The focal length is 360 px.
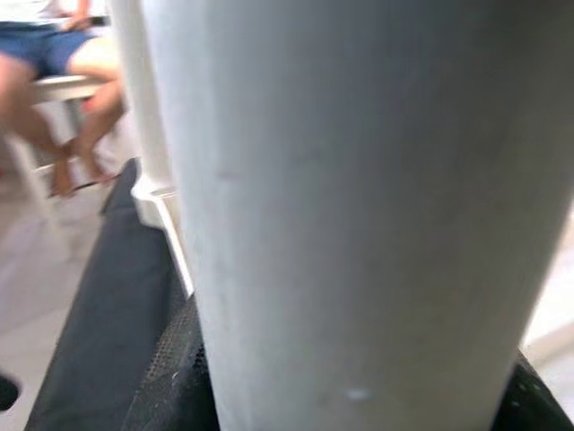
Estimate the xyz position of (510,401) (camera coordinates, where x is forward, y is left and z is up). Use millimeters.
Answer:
(63, -39, -33)

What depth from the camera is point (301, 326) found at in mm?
51

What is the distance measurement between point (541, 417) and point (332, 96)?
64mm

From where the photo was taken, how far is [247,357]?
57mm

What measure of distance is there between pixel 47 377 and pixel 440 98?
273 mm

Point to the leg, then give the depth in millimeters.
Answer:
(359,206), 43 millimeters

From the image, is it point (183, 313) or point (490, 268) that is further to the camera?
point (183, 313)

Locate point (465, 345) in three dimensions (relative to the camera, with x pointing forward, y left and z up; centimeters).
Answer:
(5.3, -2.6, -1.9)

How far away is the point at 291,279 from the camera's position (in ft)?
0.16

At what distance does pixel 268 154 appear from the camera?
0.143 feet

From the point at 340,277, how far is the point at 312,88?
0.077 feet

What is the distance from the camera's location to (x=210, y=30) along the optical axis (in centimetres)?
4.2

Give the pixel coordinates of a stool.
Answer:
(55, 81)

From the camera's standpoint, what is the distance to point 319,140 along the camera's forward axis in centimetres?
4.1

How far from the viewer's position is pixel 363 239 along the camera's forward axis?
0.04 meters

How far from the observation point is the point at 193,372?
0.06 meters

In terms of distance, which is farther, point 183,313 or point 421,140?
point 183,313

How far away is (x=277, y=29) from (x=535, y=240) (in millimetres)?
43
